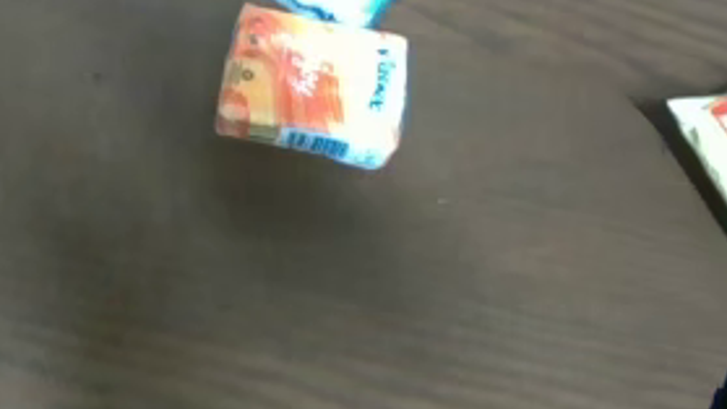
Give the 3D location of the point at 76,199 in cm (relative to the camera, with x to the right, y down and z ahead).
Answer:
(-11.3, -0.2, 32.7)

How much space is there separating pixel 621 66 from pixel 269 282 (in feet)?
0.687

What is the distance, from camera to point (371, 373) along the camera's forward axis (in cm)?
33.5

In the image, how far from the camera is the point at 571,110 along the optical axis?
40.4 cm

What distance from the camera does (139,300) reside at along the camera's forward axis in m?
0.321

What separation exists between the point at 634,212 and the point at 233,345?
0.625 ft

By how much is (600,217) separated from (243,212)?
15.9cm

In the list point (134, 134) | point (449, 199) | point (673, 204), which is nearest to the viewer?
point (134, 134)

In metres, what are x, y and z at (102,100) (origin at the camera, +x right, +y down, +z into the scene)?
(-0.109, -0.043, 0.344)

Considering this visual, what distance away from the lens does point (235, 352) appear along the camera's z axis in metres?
0.324

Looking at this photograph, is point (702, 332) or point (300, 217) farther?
point (702, 332)

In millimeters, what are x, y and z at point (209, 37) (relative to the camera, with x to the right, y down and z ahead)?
(-68, -74, 368)

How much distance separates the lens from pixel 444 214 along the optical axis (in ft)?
1.205

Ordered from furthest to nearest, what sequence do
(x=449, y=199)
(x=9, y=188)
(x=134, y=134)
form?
(x=449, y=199) → (x=134, y=134) → (x=9, y=188)

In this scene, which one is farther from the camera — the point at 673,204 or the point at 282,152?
the point at 673,204

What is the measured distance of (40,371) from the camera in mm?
303

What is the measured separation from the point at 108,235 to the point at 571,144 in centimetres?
21.1

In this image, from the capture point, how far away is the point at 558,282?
37.1 cm

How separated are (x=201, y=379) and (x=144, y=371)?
21mm

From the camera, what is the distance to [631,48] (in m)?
0.428

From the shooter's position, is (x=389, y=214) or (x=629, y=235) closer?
(x=389, y=214)

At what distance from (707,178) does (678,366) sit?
9.3cm

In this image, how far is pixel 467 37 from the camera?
0.404 metres
